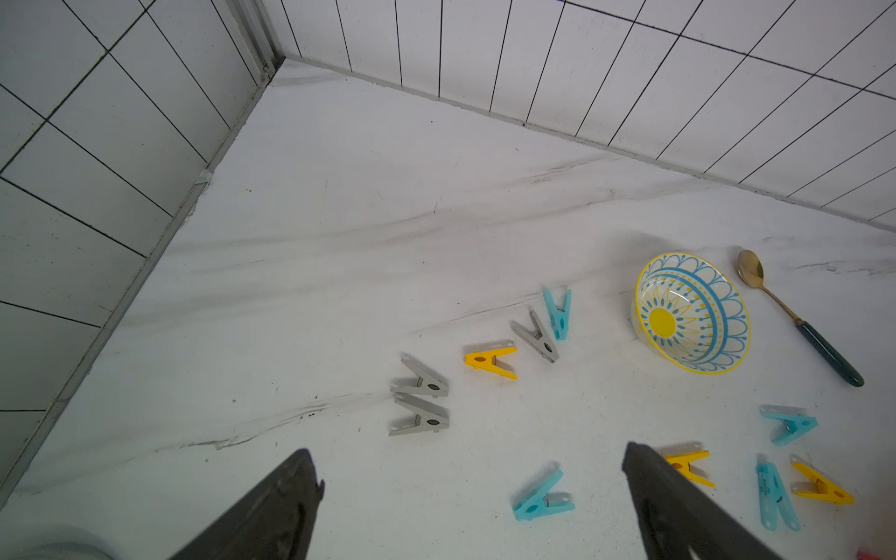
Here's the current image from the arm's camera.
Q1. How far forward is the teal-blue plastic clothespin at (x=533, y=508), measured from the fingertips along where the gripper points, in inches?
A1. Roughly 4.1 inches.

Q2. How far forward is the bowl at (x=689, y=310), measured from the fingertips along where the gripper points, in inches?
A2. Roughly 9.7 inches.

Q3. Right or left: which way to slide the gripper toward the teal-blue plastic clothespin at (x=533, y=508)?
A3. Pretty sure it's right.

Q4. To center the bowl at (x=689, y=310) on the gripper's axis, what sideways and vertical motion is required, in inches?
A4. Go 10.3 inches right and 4.1 inches down.

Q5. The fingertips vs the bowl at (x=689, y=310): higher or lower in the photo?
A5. In the photo, the fingertips appear lower than the bowl at (x=689, y=310).

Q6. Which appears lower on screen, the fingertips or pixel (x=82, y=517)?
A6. In the image, pixel (x=82, y=517) appears lower than the fingertips.

